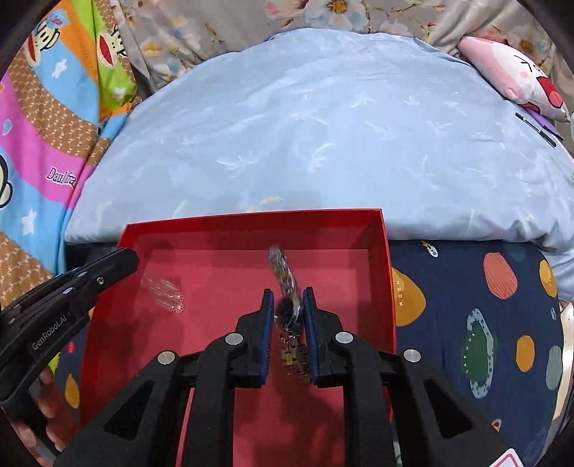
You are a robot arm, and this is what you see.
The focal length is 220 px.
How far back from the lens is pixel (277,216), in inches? approx. 6.1 inches
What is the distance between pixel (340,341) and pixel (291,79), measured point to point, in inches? approx. 17.5 inches
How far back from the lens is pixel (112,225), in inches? approx. 8.7 inches
